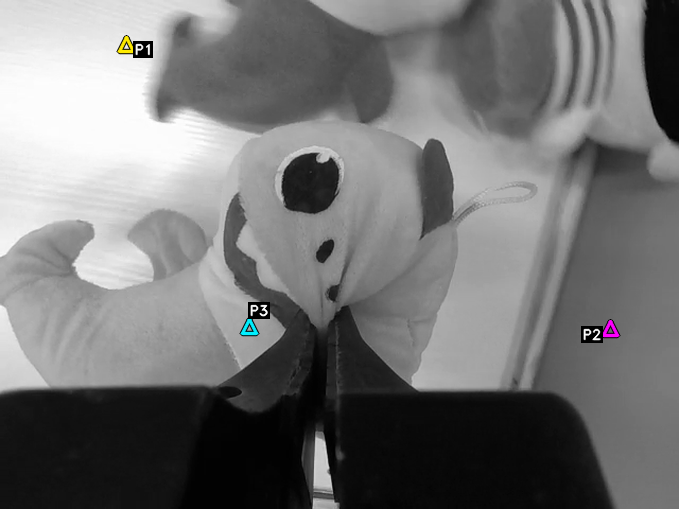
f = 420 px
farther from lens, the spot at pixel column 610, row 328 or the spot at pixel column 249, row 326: the spot at pixel column 610, row 328
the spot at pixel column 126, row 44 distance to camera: 25 centimetres
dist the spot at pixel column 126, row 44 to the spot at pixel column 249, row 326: 21 centimetres
